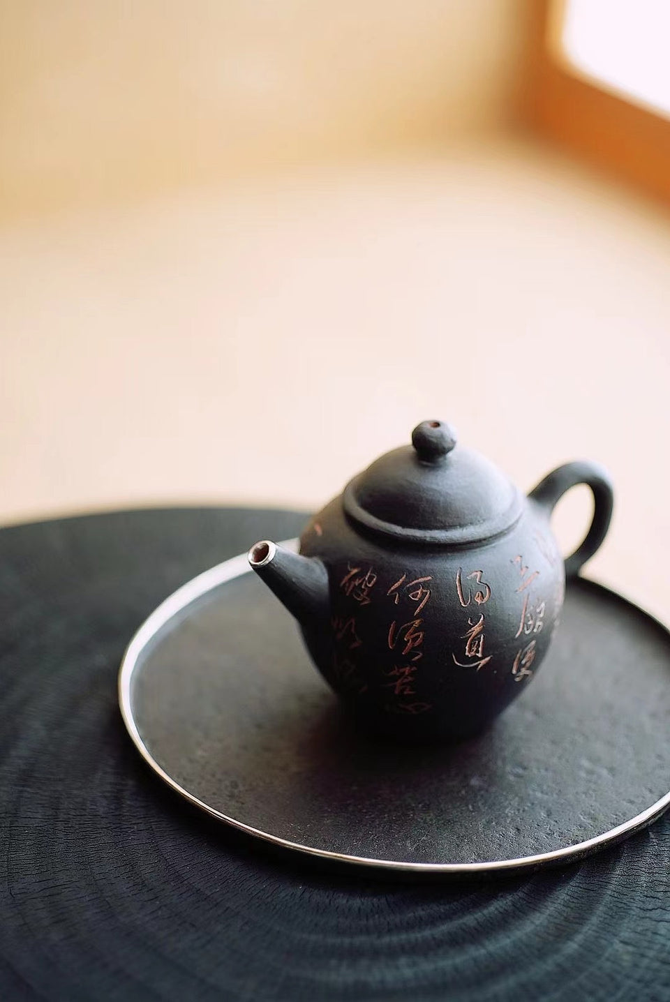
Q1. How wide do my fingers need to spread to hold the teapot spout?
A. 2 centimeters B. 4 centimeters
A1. A. 2 centimeters

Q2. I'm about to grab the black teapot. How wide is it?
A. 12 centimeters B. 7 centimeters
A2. A. 12 centimeters

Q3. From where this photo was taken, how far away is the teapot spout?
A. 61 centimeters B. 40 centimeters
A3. A. 61 centimeters

